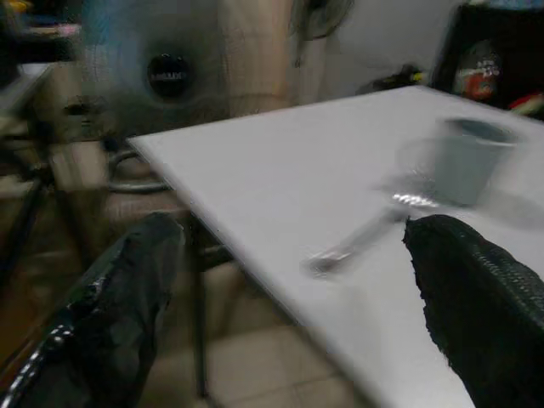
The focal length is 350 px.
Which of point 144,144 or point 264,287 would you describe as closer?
point 264,287

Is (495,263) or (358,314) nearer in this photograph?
(495,263)

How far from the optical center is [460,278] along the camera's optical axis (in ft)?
0.249

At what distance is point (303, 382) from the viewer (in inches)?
34.23

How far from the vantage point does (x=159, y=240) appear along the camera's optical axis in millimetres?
86

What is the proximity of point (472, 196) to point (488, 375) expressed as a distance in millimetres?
355

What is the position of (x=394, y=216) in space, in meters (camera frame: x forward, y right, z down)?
(0.358, 0.126, 0.017)

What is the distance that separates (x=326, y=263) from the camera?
299 mm

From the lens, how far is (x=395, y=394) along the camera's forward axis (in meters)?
0.204

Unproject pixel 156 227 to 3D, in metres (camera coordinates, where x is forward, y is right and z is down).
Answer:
(0.087, -0.029, 0.007)

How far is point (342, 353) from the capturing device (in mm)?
230

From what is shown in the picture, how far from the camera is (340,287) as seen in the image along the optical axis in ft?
0.907

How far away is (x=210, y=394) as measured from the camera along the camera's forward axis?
2.776 feet

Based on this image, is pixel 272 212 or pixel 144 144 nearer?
pixel 272 212

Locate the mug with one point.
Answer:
[467, 161]

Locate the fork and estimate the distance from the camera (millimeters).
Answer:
(361, 234), 334 millimeters

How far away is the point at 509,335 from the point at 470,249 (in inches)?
0.73

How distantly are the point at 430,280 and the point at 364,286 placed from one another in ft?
0.645

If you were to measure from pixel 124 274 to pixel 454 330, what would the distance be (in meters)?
0.073
